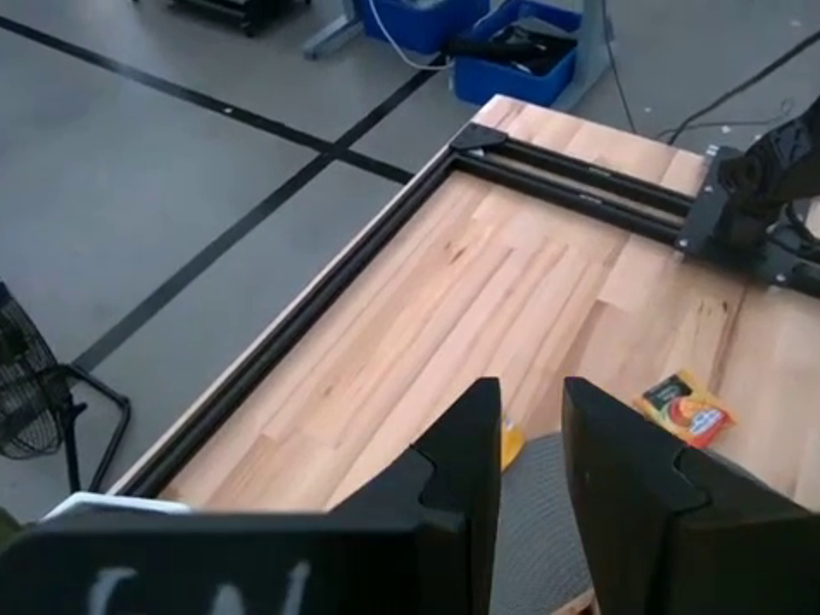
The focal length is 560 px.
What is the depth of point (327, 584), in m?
0.035
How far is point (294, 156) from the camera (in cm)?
215.0
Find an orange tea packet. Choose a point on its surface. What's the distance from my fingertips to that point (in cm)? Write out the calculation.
Where the fingertips would meet: at (534, 407), depth ≈ 11.0 cm
Orange tea packet: at (679, 405), depth ≈ 52.4 cm
Ahead = object depth − fingertip depth = 52.4 − 11.0 = 41.4 cm
Right of the fingertips ≈ 17.5 cm
Down from the fingertips ≈ 7.1 cm
Straight-line distance = √(ahead² + right² + down²) = √(41.4² + 17.5² + 7.1²) = 45.5 cm
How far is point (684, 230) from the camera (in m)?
0.640
